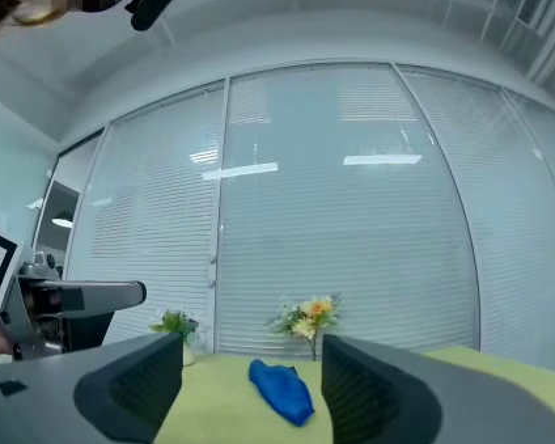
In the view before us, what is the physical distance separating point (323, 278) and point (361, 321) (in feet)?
0.673

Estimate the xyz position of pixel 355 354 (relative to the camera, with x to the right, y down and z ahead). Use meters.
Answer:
(0.031, 0.048, 0.064)

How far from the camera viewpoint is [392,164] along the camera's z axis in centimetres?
82.2

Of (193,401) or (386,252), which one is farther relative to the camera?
(386,252)

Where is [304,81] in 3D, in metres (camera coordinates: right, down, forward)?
(0.179, -0.829, 1.070)

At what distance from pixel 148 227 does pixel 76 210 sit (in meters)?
0.754

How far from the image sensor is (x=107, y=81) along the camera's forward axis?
1.612 meters

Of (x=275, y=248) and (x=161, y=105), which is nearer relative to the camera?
(x=275, y=248)

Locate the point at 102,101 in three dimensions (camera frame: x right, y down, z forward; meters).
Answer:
(-1.755, -1.323, 1.436)

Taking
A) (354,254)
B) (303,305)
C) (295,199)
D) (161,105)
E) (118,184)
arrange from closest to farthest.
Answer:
(303,305) → (354,254) → (295,199) → (118,184) → (161,105)

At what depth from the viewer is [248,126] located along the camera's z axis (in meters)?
0.991

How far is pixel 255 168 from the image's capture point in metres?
0.892

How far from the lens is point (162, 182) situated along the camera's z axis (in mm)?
945

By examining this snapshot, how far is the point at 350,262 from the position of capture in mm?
710

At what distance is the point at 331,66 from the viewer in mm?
1103

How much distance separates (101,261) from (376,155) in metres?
1.496

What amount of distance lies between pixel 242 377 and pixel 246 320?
24.1cm

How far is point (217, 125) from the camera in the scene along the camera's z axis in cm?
103.1

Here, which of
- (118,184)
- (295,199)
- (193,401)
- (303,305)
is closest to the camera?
(193,401)

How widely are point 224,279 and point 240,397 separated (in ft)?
1.471

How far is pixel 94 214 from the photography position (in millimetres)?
948

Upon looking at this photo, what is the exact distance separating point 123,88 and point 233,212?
193.6 centimetres

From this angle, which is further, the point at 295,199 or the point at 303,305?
the point at 295,199
